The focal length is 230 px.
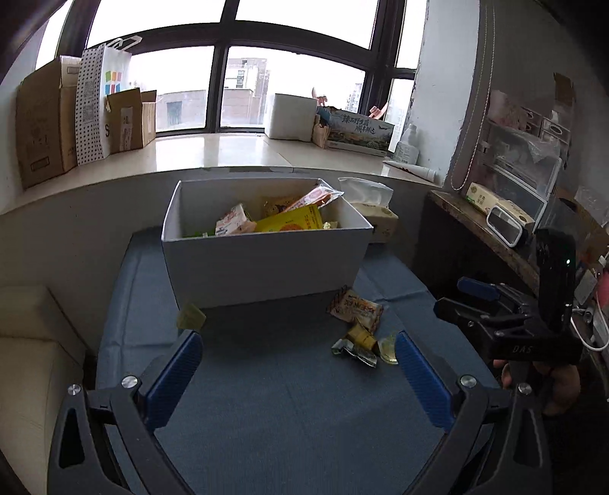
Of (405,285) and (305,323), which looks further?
(405,285)

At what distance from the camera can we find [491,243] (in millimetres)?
464

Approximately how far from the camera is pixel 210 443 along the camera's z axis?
0.574 feet

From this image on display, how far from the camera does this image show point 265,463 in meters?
0.170

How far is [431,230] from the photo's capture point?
2.612ft

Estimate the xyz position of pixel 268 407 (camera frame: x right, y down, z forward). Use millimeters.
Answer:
(-36, 159, 223)

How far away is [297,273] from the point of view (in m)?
0.332

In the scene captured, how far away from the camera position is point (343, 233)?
1.029 ft

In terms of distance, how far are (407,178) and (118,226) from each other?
2.632 ft

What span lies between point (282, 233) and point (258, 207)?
204mm

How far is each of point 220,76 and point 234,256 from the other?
0.870m

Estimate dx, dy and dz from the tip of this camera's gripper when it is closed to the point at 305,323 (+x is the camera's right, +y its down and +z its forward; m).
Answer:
(0.008, 0.050, 0.197)

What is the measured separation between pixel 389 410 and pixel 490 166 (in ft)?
2.943

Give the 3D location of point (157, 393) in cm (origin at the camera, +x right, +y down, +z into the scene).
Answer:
(-5.1, 4.6, 6.2)

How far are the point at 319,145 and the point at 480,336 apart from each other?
2.614 feet

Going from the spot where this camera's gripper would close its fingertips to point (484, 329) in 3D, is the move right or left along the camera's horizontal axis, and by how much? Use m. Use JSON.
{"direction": "right", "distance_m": 0.138}

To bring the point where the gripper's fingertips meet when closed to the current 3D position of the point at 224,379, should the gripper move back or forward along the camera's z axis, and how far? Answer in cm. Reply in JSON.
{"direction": "forward", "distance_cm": 10.9}

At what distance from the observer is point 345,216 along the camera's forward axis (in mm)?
395

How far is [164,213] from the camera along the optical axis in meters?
0.443

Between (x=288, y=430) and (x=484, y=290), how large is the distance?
276 mm

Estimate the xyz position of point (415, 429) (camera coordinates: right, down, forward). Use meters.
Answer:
(0.142, 0.205, 0.210)

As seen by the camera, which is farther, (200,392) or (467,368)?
(467,368)

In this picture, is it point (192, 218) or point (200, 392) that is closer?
point (200, 392)

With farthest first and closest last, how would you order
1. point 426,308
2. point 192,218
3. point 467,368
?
point 192,218, point 426,308, point 467,368

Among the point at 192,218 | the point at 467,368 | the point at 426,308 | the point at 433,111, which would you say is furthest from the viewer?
the point at 433,111

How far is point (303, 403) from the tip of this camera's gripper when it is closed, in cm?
16.1

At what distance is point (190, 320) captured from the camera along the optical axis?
0.272m
